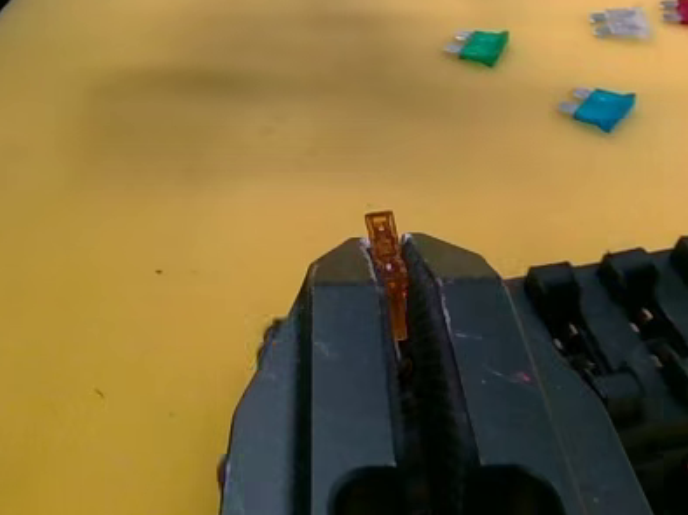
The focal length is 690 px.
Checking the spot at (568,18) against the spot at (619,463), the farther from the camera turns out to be the spot at (568,18).
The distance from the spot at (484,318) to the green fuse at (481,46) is 18.3 cm.
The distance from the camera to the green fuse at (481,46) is 23.5 cm.
